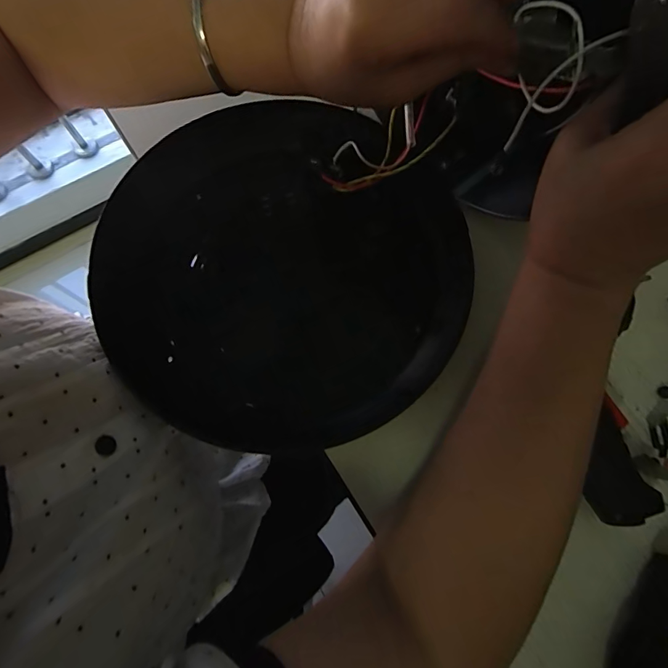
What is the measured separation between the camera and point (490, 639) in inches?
7.50

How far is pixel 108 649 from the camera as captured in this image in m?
0.177

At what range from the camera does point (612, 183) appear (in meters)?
0.163

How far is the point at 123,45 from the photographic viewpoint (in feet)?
0.749

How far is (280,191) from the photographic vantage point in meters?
0.317

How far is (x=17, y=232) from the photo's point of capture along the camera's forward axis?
1069mm

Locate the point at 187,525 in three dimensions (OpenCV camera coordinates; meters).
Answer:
(-0.091, 0.119, 0.248)

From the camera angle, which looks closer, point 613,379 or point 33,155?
point 613,379

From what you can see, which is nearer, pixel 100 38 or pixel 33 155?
pixel 100 38

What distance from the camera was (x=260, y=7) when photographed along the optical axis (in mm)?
207

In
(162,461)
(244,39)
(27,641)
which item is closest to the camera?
(27,641)

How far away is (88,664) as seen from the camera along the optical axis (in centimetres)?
16.8

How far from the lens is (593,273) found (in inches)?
7.45

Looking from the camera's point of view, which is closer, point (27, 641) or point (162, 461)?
point (27, 641)

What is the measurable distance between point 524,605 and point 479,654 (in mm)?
31

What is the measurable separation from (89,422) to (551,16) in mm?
323

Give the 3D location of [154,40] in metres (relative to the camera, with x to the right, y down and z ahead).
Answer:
(-0.102, -0.167, 0.227)

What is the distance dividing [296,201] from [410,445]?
0.208m

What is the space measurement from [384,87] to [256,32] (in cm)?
7.9

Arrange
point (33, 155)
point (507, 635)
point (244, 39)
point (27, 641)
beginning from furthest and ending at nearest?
point (33, 155)
point (244, 39)
point (507, 635)
point (27, 641)

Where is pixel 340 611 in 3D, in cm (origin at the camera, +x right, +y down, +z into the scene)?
(0.3, 14.7, 21.1)

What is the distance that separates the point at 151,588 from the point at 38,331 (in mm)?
156

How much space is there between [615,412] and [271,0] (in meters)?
0.322
